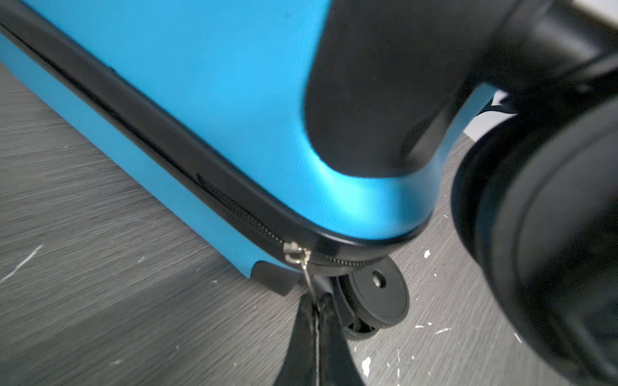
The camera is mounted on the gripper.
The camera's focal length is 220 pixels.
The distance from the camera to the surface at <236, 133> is 79 millimeters.
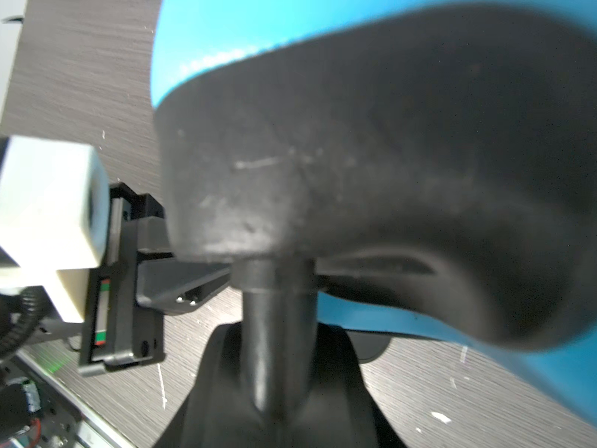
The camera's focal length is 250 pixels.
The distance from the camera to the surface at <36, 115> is 389 millimeters.
